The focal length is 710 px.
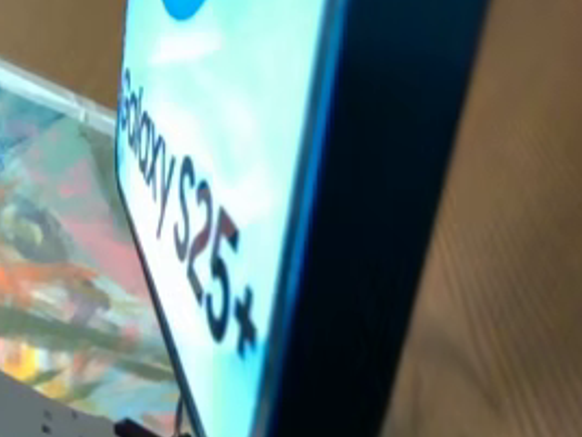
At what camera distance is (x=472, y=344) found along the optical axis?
468 mm

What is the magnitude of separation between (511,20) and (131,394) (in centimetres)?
101.3

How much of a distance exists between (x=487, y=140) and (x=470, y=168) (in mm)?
23

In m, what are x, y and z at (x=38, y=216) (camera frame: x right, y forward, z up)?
(-0.378, 1.016, 0.003)

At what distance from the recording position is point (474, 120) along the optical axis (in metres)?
0.55

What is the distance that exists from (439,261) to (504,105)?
0.12 m

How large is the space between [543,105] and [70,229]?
75.0 cm

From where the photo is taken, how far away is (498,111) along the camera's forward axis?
529 mm

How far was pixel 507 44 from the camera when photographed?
55.1cm

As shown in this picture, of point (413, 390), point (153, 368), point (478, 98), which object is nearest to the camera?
point (413, 390)

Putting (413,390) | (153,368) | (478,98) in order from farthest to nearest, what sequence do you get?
(153,368)
(478,98)
(413,390)

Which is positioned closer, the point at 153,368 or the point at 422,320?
the point at 422,320

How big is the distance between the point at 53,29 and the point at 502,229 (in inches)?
23.43

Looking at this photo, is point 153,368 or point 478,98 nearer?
point 478,98

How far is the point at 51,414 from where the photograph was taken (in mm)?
418

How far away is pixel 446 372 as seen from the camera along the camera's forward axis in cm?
47.4

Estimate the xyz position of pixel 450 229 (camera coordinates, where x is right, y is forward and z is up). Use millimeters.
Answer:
(112, 522, -8)

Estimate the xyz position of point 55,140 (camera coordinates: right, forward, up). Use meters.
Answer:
(-0.324, 0.940, 0.107)

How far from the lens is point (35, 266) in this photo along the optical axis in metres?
1.08

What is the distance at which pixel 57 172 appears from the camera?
38.37 inches

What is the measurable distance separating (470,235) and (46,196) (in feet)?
2.26

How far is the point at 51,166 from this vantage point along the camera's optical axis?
967 mm
